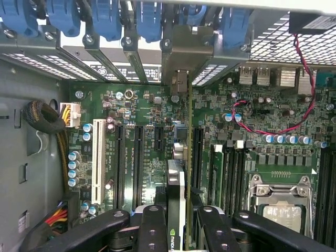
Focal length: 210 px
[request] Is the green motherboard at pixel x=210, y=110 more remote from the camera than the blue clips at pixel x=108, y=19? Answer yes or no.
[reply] yes
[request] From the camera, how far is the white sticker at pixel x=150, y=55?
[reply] 0.122 m
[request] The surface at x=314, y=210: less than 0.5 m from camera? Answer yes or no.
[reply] yes
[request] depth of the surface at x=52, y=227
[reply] 0.182 m
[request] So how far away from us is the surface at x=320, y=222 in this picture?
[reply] 0.230 m
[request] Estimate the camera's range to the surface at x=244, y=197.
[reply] 0.225 m
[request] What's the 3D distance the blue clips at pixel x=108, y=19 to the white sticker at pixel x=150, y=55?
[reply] 0.034 m
